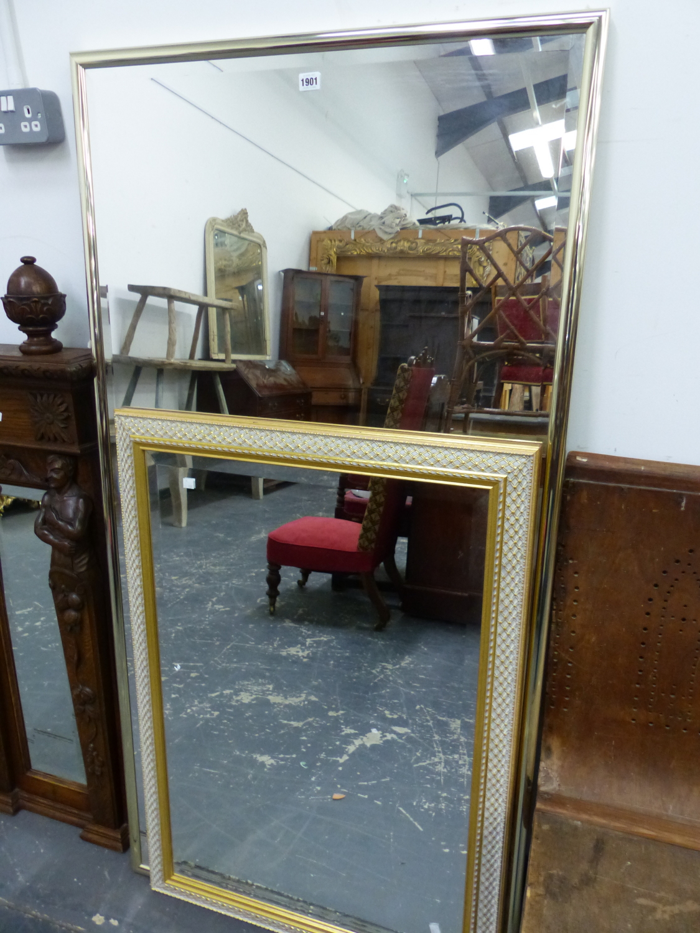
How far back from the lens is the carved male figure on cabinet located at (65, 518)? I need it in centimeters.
130.5 centimeters.
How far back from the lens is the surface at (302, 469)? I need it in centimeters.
117.6 centimeters.
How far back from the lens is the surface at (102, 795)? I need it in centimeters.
144.9 centimeters.
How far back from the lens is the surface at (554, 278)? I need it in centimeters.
101.7 centimeters.
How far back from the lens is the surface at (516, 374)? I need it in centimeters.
105.8 centimeters.
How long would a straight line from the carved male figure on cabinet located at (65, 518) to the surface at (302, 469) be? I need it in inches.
17.3 inches.
